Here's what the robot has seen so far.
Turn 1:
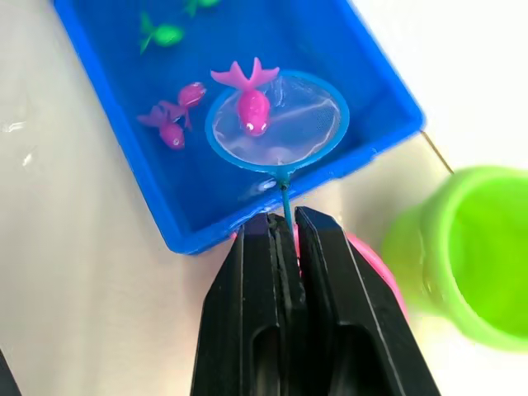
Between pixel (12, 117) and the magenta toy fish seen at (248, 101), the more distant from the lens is pixel (12, 117).
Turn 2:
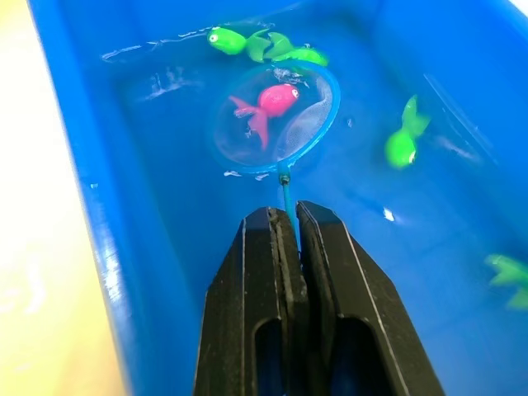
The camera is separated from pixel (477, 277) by 14.7 cm.
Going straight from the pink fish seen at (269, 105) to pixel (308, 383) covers 13.4 cm.
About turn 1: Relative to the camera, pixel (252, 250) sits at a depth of 7.0 cm.
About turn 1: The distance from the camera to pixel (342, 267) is 6.4 cm.
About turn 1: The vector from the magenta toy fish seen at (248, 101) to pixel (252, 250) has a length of 12.8 cm.
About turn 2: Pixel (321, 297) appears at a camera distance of 6.1 cm.
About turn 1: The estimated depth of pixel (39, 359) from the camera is 21.7 cm.
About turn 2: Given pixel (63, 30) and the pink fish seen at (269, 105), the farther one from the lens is the pink fish seen at (269, 105).
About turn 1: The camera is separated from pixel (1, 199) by 23.9 cm.
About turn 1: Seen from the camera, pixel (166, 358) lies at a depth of 22.8 cm.
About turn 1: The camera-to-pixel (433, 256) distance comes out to 17.2 cm.
